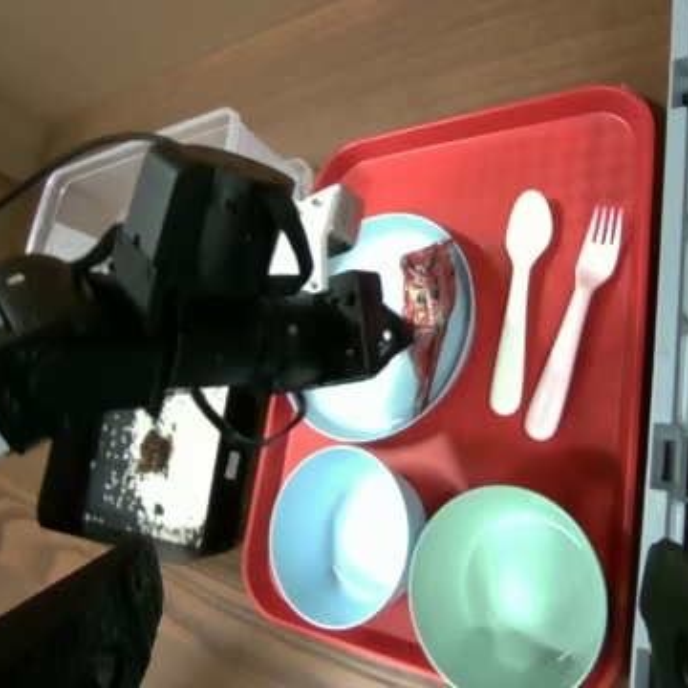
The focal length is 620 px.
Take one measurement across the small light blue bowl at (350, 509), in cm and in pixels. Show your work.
Physical span ≈ 11.8 cm
Opposite edges: (319, 625), (366, 451)
Span in the image = sqrt((366 - 319)^2 + (625 - 451)^2) = 180 px
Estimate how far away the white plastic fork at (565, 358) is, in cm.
40.9
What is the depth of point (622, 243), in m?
0.403
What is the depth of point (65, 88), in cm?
87.9
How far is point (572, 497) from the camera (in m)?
0.382
